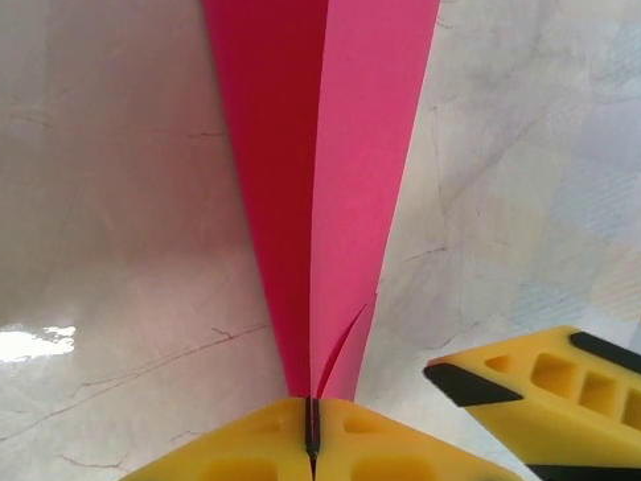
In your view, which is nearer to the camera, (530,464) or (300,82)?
(300,82)

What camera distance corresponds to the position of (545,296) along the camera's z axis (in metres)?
0.31

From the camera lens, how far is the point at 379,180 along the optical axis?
15.0 centimetres

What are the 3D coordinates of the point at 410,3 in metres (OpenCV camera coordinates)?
(0.023, -0.062, 0.134)

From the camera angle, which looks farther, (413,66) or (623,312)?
(623,312)

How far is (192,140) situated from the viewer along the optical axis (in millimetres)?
105

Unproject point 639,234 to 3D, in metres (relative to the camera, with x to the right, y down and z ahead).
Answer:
(0.259, -0.005, 0.423)

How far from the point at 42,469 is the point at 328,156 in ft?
0.30

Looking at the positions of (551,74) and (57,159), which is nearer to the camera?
(57,159)

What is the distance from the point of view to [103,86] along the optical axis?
8.9 centimetres

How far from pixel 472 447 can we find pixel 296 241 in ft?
0.80

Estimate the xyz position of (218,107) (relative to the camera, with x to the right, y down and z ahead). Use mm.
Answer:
(-21, -28, 107)

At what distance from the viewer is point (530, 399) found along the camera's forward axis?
13.5 cm

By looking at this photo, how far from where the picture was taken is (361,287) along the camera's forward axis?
0.16 m

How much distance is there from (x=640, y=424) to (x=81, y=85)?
0.16 meters

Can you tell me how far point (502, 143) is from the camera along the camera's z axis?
0.20m

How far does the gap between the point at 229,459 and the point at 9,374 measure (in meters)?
0.05

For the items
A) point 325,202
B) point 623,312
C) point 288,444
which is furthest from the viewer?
point 623,312

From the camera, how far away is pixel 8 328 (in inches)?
3.64

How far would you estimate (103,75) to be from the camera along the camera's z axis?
8.8 centimetres

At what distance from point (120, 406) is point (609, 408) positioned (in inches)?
4.84

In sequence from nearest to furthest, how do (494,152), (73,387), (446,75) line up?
(73,387)
(446,75)
(494,152)
